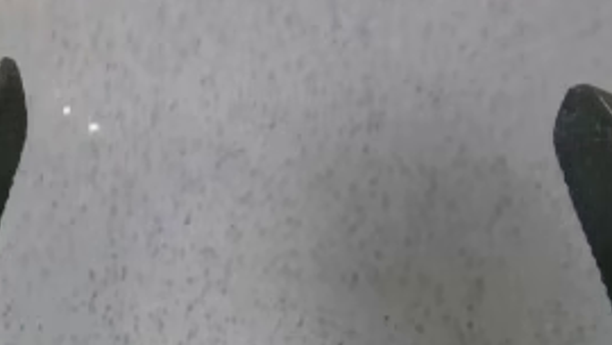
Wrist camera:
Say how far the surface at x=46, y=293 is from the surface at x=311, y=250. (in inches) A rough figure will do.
6 inches
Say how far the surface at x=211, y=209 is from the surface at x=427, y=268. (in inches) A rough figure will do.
5 inches
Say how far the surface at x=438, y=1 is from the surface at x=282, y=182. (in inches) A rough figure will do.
6 inches
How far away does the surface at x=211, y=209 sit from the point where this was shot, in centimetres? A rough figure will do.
42 centimetres
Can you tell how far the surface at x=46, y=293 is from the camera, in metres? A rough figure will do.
0.40 metres
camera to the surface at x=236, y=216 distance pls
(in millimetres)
420 millimetres
